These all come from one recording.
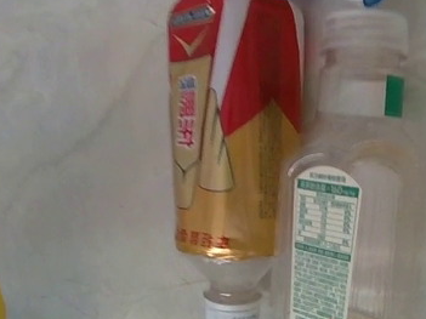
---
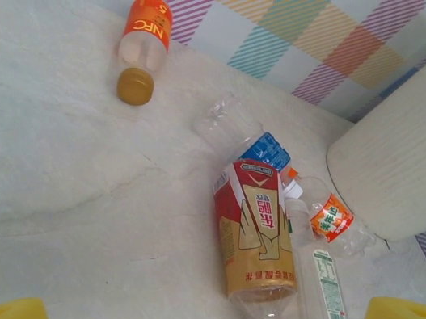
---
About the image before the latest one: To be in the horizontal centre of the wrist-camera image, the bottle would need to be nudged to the left.
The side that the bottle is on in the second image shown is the left.
